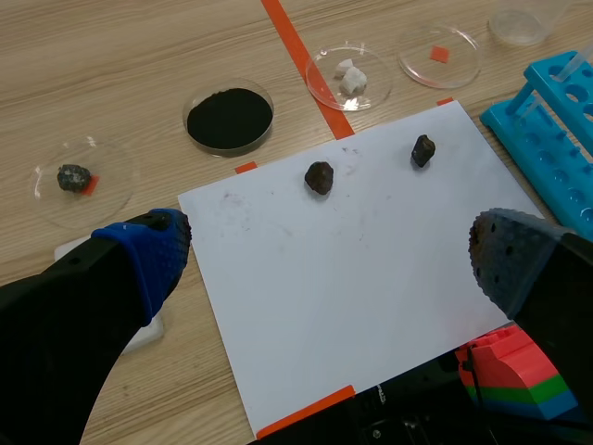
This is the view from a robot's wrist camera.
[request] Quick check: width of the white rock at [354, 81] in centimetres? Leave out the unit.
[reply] 2.8
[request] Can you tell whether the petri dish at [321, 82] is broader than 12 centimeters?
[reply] No
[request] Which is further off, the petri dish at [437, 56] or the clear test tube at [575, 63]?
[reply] petri dish
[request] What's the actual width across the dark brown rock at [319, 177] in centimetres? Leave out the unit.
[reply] 2.4
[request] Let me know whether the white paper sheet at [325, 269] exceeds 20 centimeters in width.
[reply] Yes
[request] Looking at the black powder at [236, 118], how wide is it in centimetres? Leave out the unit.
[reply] 8.3
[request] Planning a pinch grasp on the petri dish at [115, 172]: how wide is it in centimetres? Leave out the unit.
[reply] 9.1
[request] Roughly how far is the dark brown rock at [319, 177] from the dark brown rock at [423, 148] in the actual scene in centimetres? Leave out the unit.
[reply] 10.0
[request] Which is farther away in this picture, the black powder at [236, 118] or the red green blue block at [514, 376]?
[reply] black powder
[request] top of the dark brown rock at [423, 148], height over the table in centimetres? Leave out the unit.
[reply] 2.2
